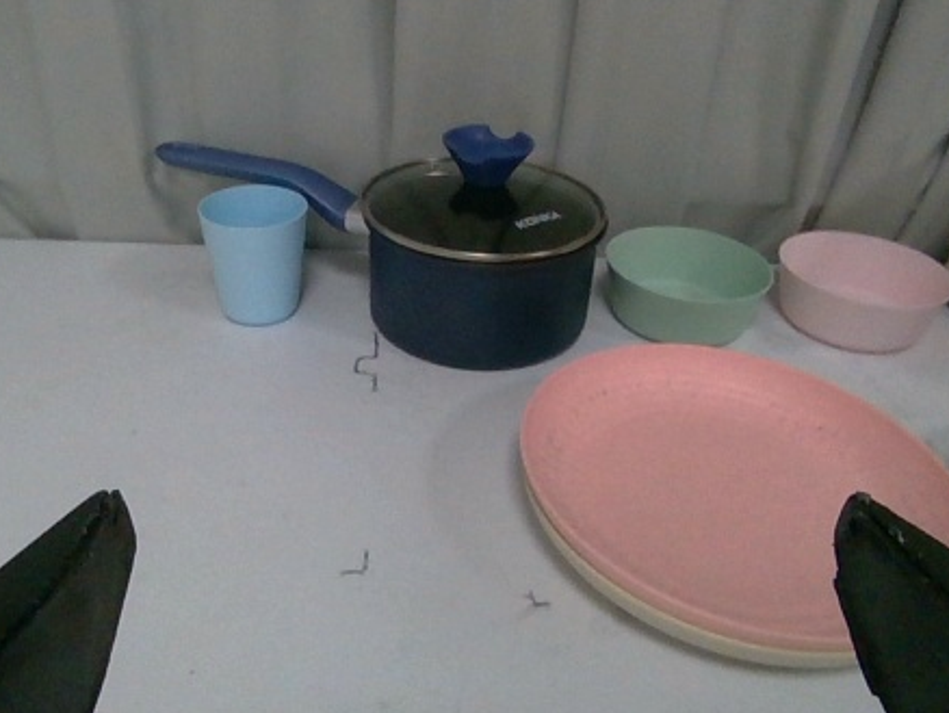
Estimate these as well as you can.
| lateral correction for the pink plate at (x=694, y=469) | right |
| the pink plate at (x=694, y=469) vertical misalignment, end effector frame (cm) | down: 24.7 |
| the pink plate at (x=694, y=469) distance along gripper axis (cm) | 30.0 |
